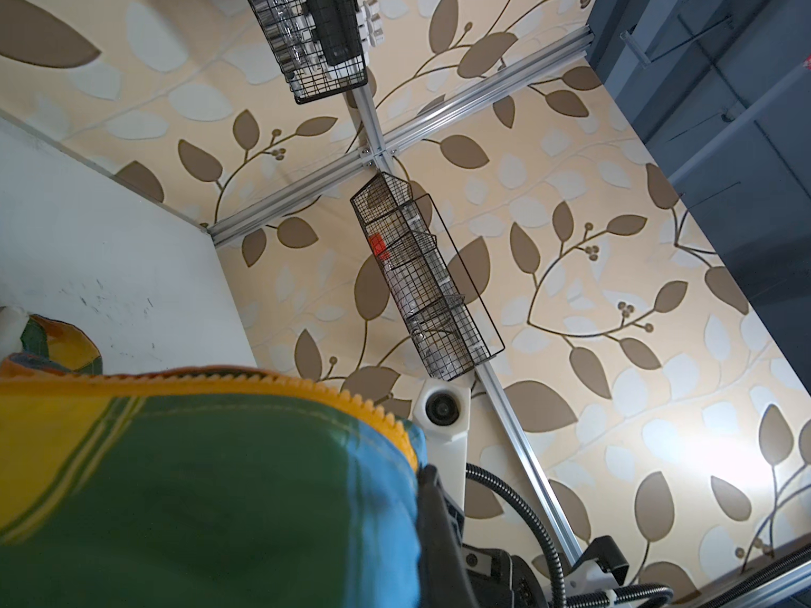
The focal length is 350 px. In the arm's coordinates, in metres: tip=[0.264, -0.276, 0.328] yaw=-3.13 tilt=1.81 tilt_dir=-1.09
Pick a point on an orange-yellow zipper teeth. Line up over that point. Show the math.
Orange-yellow zipper teeth: pixel (83, 388)
Spot straight below the gripper: left of the picture
Error right in the picture ≈ -0.067 m, ignoring height (the point only appears right of the landing spot because of the viewpoint)
Error up in the picture ≈ -0.005 m
Picture right, in the arm's axes = (cos(yaw), sin(yaw)) = (cos(-3.13), sin(-3.13)) = (-1.000, -0.012)
Picture up, in the arm's axes = (-sin(yaw), cos(yaw)) = (0.012, -1.000)
Move = error right * picture right + error up * picture up = -0.067 * (-1.000, -0.012) + (-0.005) * (0.012, -1.000) = (0.067, 0.006) m
Goal = tip + move = (0.264, -0.276) + (0.067, 0.006) = (0.331, -0.270) m
Distance to move = sqrt(0.067^2 + 0.006^2) = 0.067 m
Lined up already (within 0.02 m)? 0.067 >= 0.02, so no
